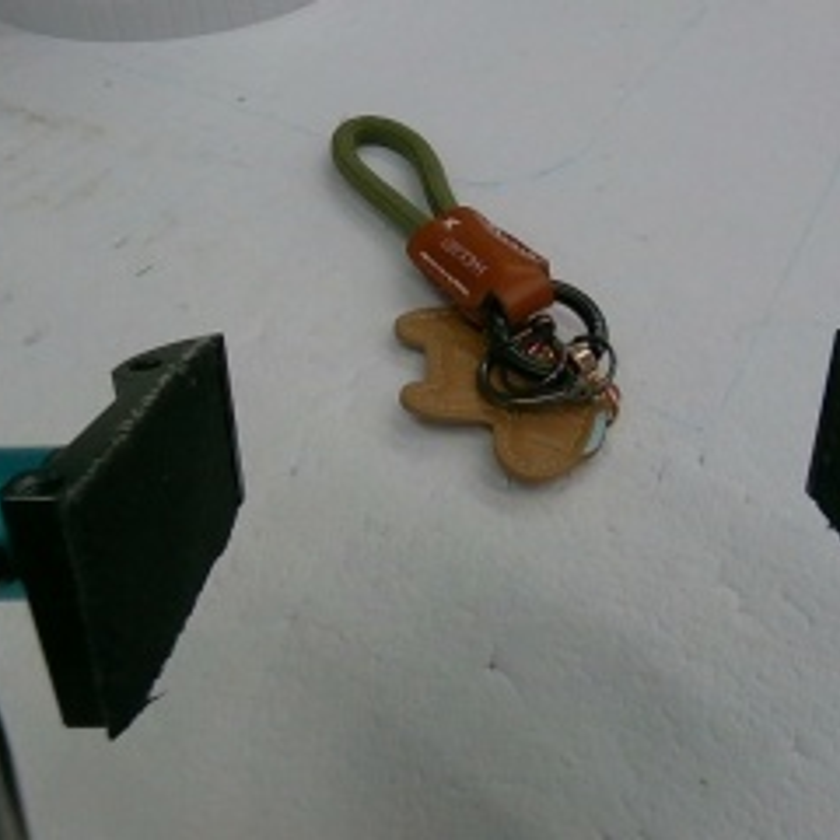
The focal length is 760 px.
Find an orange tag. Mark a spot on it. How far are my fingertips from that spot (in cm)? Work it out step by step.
Where the fingertips would meet: at (524, 463), depth ~ 11.2 cm
Orange tag: at (484, 271), depth ~ 17.5 cm
Forward = object depth - fingertip depth = 17.5 - 11.2 = 6.3 cm
Right of the fingertips ~ -0.4 cm
Down from the fingertips ~ -4.0 cm
Total distance = sqrt(forward**2 + right**2 + down**2) = sqrt(6.3**2 + (-0.4)**2 + (-4.0)**2) = 7.5 cm
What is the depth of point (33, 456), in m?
0.084
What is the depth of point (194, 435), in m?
0.096
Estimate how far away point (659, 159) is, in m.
0.230
